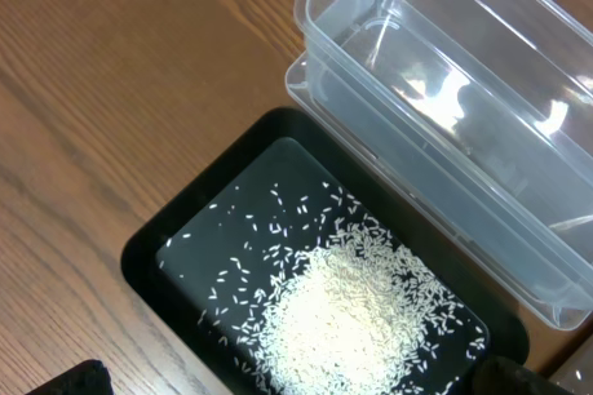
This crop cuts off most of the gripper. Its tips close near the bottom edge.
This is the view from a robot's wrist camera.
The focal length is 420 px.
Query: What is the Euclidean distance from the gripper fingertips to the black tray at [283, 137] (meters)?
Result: 0.290 meters
